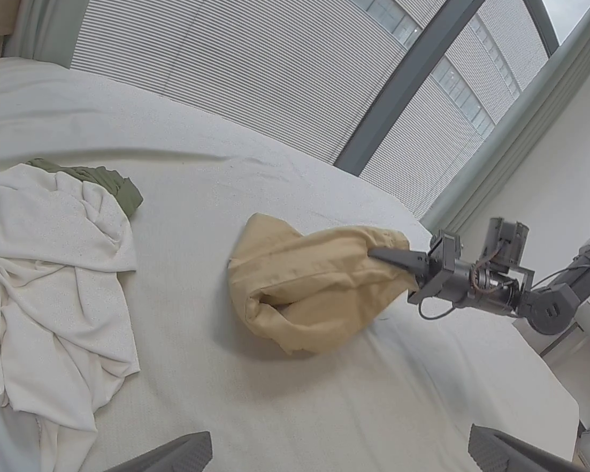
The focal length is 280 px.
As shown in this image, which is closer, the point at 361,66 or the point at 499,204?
the point at 361,66

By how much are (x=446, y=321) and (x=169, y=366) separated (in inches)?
21.54

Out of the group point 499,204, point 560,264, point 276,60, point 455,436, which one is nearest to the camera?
point 455,436

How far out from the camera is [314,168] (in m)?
1.086

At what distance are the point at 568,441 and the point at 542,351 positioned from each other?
76.24 inches

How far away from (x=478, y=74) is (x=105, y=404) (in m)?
1.914

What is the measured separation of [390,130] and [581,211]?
1389 mm

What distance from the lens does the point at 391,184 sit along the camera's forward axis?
160.6 centimetres

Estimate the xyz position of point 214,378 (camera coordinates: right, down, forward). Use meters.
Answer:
(-0.073, 0.119, 0.216)

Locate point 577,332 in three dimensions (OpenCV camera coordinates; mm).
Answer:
(2270, 659, 1433)

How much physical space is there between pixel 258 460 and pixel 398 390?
0.209 m

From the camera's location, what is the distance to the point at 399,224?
1.052 metres

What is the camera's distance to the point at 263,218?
440 millimetres

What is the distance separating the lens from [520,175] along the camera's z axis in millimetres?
1619

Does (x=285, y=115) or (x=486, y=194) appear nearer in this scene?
(x=285, y=115)

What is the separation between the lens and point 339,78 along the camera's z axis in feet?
4.192

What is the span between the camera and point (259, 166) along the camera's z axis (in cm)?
73.6

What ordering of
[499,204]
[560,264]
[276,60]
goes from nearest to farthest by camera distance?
1. [276,60]
2. [560,264]
3. [499,204]

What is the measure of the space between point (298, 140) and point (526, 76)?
1.504 meters

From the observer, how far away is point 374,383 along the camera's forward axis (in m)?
0.293

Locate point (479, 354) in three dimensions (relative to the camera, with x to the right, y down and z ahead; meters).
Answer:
(0.400, 0.245, 0.479)

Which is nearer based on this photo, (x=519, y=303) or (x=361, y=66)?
(x=519, y=303)

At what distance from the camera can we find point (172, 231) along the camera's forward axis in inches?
13.81
